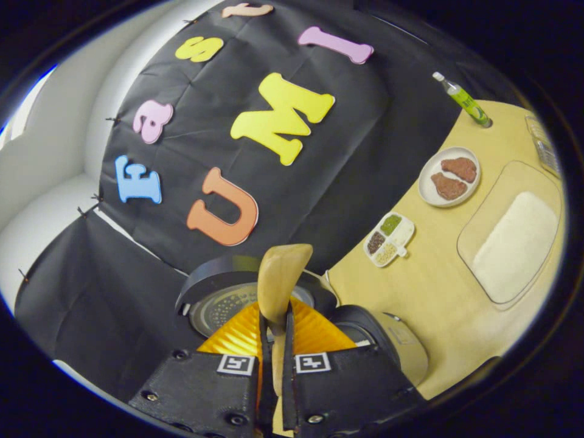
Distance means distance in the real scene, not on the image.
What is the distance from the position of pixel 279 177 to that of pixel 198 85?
1.872 feet

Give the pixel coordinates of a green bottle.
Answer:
[462,101]

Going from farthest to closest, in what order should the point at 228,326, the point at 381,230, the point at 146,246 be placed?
the point at 146,246, the point at 381,230, the point at 228,326

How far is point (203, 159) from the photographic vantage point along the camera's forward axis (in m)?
0.675

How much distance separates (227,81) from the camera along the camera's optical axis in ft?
1.772

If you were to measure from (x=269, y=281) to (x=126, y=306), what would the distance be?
92.5 centimetres

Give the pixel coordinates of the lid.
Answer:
(222, 307)

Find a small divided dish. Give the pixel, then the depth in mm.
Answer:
(389,239), 536 mm

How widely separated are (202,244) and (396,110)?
1.014 metres

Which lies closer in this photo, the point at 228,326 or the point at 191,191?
the point at 228,326

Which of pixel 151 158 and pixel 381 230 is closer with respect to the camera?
pixel 381 230

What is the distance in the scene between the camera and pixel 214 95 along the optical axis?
0.566 meters

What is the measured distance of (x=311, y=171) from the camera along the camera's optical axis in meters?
0.674

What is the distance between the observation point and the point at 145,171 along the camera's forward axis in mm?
678

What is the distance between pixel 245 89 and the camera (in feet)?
1.845

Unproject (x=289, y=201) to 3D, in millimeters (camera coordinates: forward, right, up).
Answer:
(711, -9, 74)

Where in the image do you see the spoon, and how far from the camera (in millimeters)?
(280, 274), 98 millimeters

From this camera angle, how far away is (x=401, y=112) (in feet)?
1.766

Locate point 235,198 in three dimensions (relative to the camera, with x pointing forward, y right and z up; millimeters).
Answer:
(717, -213, 92)

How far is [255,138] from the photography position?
646 millimetres

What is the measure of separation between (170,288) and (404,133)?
1230 millimetres
